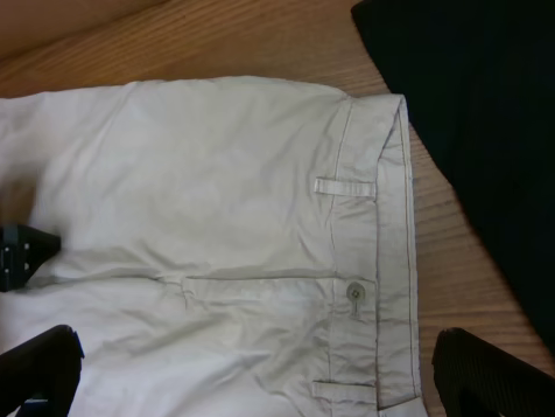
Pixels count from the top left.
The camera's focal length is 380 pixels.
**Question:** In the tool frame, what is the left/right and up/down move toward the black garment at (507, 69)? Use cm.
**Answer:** Move 21.1 centimeters right and 4.7 centimeters up.

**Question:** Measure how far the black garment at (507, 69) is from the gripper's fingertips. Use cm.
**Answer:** It measures 34.4 centimeters.

